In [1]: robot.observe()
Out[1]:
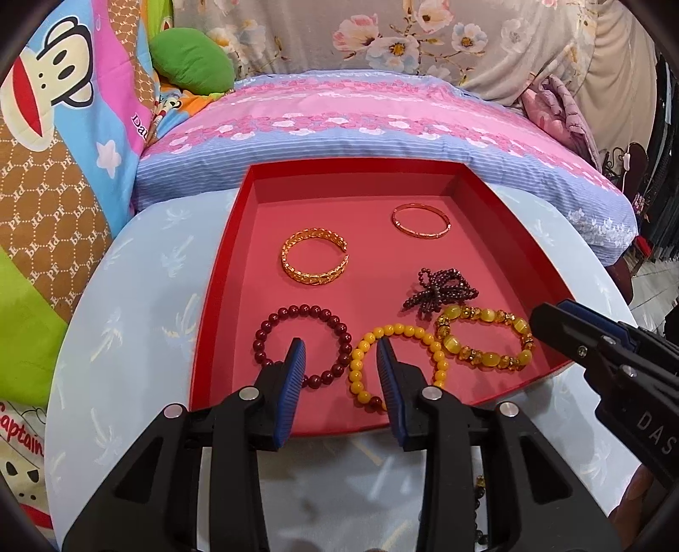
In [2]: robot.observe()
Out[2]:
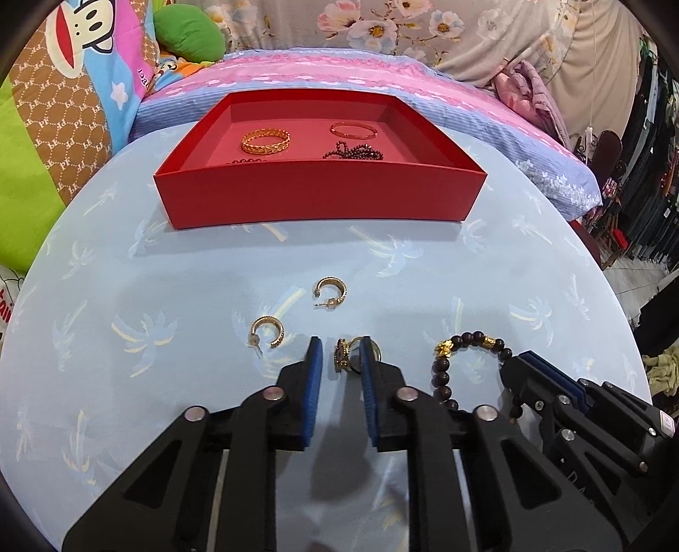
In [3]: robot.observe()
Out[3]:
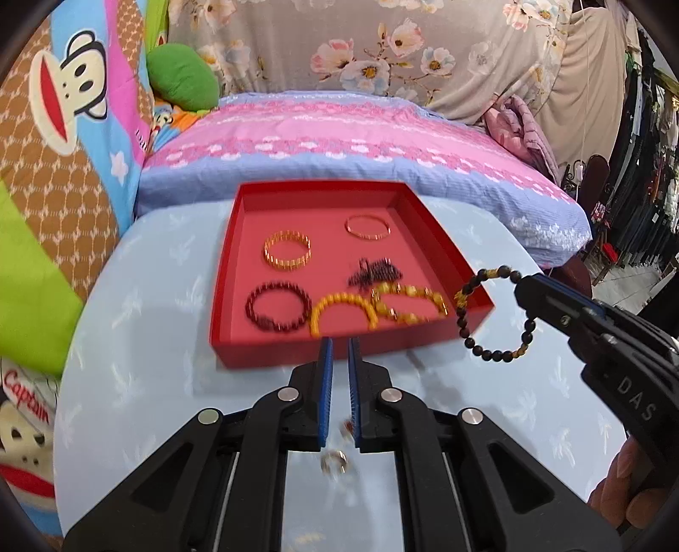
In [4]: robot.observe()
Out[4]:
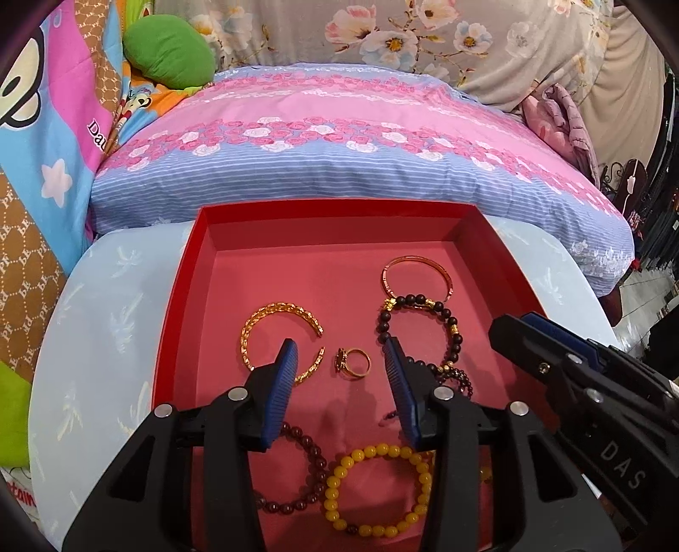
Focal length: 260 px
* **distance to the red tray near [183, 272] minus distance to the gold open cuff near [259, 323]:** -32 millimeters.
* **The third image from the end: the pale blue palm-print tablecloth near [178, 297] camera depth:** 136 millimeters.
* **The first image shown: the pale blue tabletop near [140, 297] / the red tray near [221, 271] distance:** 114 millimeters.
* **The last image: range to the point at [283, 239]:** 214 millimeters.
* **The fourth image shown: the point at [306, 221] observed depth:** 204 millimeters.
